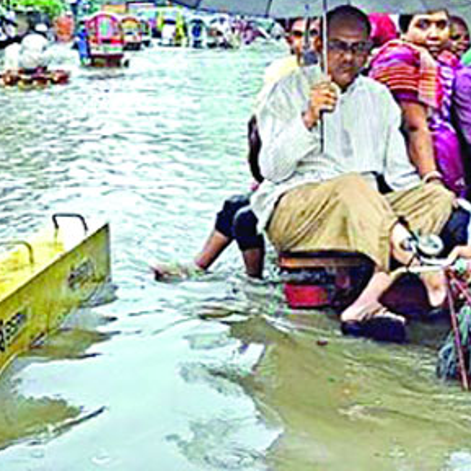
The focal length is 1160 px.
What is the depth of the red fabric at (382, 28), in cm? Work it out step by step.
Endpoints: (380, 12), (380, 47)
Real span ≈ 21.3 cm
Span in pixels = 47 - 12 = 35 px
Distance = focal length × real span / span in pixels = 1160 × 21.3 / 35 = 705.9 cm
